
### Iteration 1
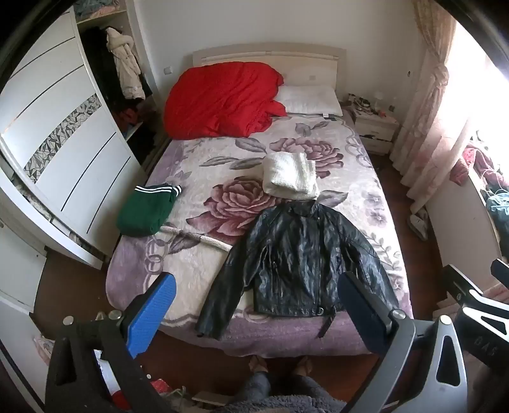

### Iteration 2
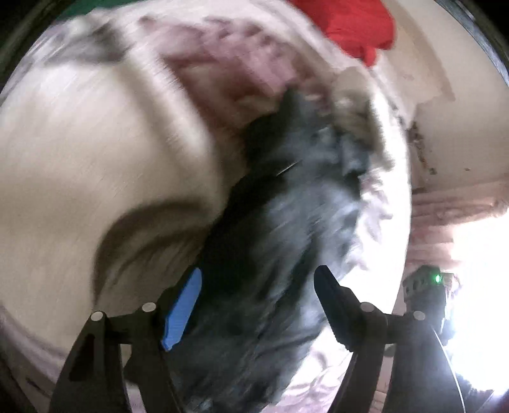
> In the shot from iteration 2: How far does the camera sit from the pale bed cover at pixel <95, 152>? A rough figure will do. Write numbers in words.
six inches
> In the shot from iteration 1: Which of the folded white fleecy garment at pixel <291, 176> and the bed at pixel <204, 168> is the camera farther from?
the bed
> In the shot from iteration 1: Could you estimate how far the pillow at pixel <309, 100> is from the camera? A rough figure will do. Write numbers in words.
fifty-three inches
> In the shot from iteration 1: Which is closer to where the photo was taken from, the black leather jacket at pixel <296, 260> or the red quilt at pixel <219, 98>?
the black leather jacket
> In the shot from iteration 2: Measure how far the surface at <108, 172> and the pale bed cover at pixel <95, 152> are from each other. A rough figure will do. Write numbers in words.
one inch
